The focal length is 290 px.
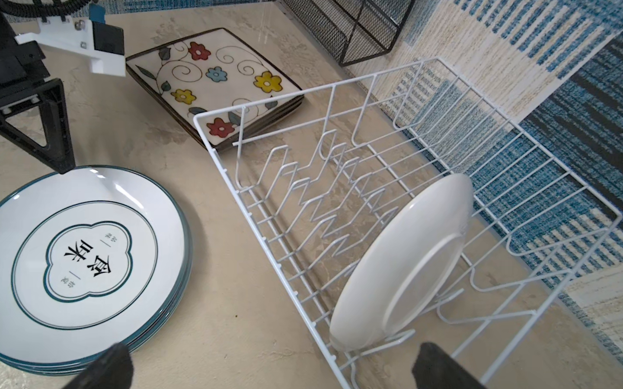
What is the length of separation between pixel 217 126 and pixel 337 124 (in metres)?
0.235

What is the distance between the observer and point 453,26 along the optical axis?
1.688 feet

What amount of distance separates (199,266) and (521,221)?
20.17 inches

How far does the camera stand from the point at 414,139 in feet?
1.839

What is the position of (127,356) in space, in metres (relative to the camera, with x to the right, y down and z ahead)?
(-0.060, 0.049, 0.088)

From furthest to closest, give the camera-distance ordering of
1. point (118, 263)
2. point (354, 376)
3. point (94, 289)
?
point (354, 376) > point (118, 263) > point (94, 289)

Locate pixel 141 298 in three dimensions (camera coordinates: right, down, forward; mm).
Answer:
(-181, 103, 287)

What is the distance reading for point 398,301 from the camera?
0.260m

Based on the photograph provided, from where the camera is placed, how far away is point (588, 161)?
44.7cm

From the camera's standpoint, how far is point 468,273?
18.19 inches

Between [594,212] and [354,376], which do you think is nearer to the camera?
[354,376]

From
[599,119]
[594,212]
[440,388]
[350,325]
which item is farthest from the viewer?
[594,212]

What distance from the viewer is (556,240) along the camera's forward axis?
0.500 metres

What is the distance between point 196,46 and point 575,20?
21.18 inches

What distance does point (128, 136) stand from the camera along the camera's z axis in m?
0.400

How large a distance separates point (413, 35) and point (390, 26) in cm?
4.5

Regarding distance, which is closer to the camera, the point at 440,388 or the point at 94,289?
the point at 440,388

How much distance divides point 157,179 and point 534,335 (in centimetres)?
55.6

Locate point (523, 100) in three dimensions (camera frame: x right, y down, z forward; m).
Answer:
(0.308, -0.128, 0.478)

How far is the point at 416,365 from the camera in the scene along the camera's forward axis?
102 millimetres

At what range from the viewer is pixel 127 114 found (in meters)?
0.421

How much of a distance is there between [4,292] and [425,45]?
676 mm

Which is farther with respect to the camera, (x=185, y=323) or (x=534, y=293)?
(x=534, y=293)
